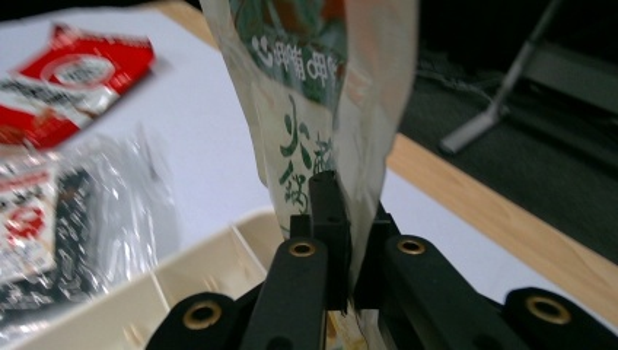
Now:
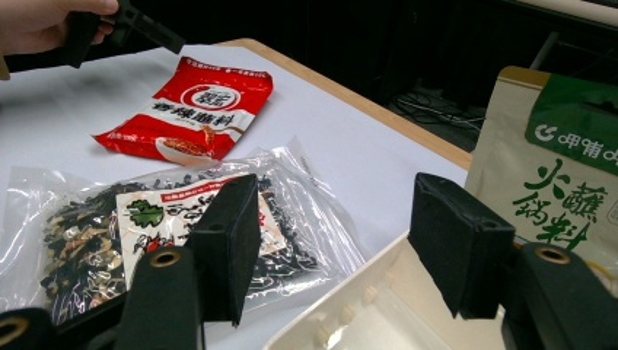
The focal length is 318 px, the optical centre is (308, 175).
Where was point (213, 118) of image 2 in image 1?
[67, 98]
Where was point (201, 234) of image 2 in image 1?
on the gripper
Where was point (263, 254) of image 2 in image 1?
[13, 278]
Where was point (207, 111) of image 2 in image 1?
[66, 89]
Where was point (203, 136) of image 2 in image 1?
[36, 122]
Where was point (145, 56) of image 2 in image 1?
[31, 25]
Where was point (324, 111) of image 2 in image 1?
[215, 84]
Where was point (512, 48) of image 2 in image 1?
[526, 0]
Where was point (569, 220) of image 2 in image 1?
hidden
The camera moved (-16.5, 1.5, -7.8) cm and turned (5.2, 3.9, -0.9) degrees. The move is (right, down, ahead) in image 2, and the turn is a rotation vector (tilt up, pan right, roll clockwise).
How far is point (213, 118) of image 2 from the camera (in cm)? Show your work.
In image 1: (67, 98)
Lens distortion: small
With the camera's turn undone = (67, 98) rotated by (-5.2, -3.9, 0.9) degrees = (37, 121)
Parallax in x = 37 - 213 = -176 px
Pixels from centre = 37 - 308 = -271 px
Depth = (focal length * move right - pixels from centre * move ahead) / parallax = (318 * (-16.5) - (-271) * (-7.8)) / (-176) = (-5247 - 2113.8) / (-176) = -7360.8 / (-176) = 41.8 cm
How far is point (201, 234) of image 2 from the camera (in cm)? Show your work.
In image 1: it moves with the camera, so can't triangulate
Depth by eye: about 6.9 cm
